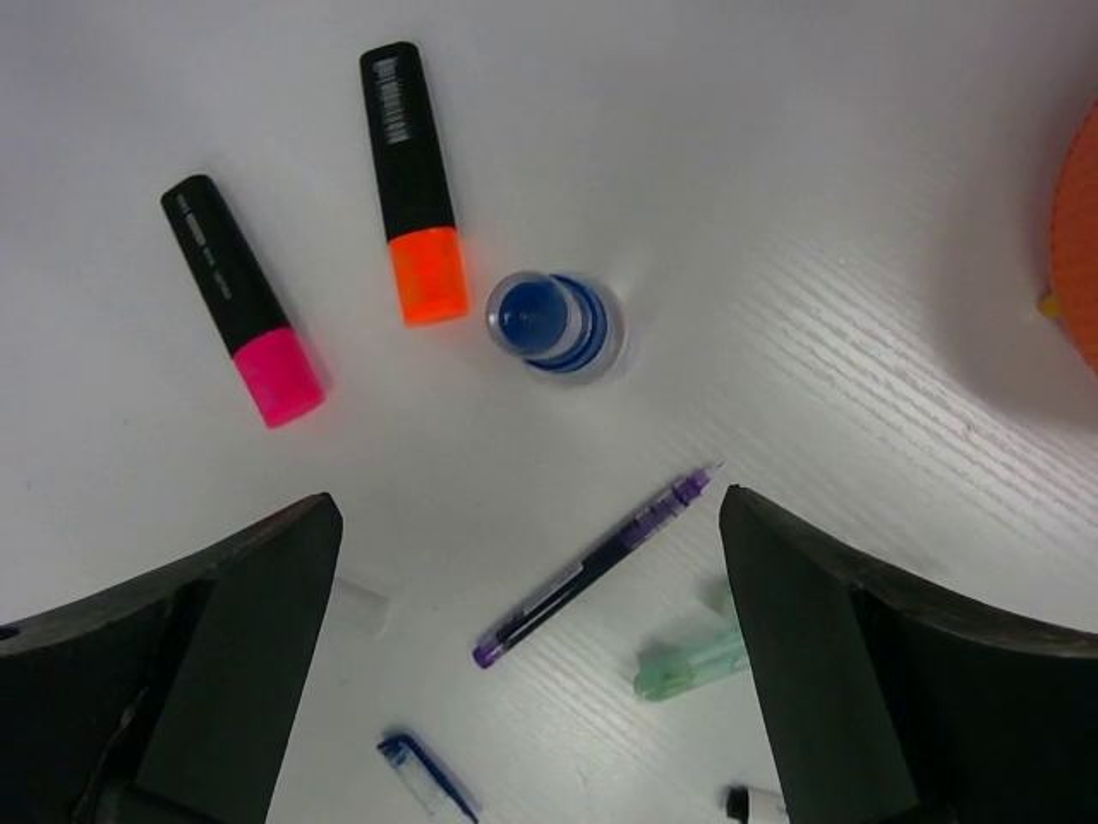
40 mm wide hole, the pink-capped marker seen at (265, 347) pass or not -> Yep
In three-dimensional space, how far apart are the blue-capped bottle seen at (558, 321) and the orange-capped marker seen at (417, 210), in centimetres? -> Approximately 13.6 cm
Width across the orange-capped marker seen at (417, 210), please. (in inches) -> Approximately 1.0 in
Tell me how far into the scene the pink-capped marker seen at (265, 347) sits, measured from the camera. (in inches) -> Approximately 10.4 in
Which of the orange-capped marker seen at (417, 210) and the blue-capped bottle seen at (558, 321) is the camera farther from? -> The orange-capped marker
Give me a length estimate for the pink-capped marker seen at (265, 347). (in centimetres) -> Approximately 10.5 cm
